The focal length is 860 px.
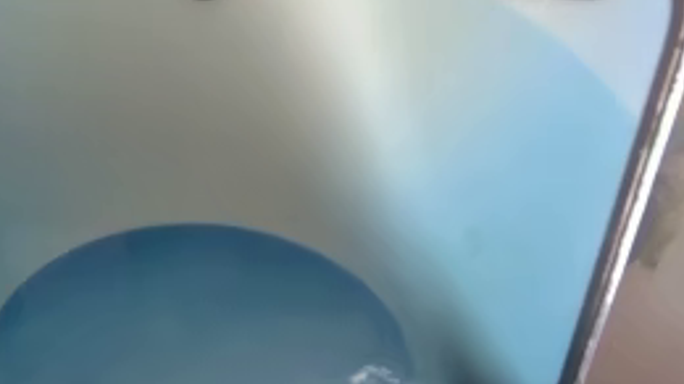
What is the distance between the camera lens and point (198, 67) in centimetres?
6.6

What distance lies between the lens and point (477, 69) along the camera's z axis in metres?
0.070

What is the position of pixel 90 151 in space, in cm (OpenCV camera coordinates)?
(-2.1, -0.3, 6.9)

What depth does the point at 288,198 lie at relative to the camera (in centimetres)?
7.3

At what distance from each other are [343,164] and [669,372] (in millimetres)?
2935

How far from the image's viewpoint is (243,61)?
6.6 centimetres

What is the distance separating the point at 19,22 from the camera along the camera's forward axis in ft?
0.207

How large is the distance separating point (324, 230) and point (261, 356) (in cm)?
1.5

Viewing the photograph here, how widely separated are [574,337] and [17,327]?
0.052 m

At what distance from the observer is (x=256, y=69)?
6.7 centimetres

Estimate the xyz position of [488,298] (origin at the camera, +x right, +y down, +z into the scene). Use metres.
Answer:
(0.013, 0.010, 0.080)

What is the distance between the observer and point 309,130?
7.0 cm

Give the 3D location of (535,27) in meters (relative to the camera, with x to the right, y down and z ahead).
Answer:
(0.015, -0.013, 0.070)

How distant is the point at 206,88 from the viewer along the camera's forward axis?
67 mm

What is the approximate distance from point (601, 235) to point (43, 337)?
0.051 metres

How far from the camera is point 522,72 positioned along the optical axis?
0.071 m

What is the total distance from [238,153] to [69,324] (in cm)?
2.4

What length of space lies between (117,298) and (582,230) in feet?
0.136
